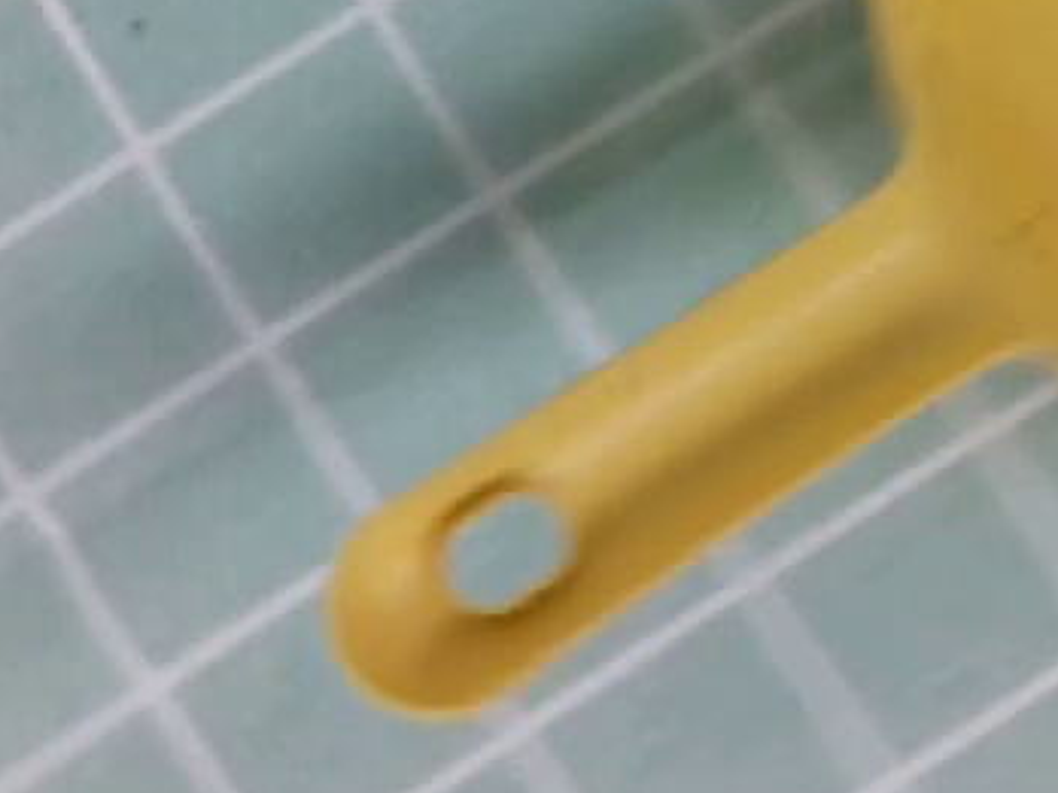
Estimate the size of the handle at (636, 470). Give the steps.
Physical size ≈ 10.4 cm
Edge pixels: (348, 662), (956, 258)
Size in the image = √((956 − 348)² + (662 − 258)²) = 730 px
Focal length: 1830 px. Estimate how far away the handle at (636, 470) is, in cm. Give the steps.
Distance from the camera = focal length × physical size ÷ size in the image = 1830 × 10.4 ÷ 730 = 26.1 cm
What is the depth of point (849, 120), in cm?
33.6
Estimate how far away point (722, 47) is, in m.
0.339
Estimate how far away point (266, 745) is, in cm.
34.1
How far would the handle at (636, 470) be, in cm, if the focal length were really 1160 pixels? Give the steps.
Distance from the camera = focal length × physical size ÷ size in the image = 1160 × 10.4 ÷ 730 = 16.5 cm
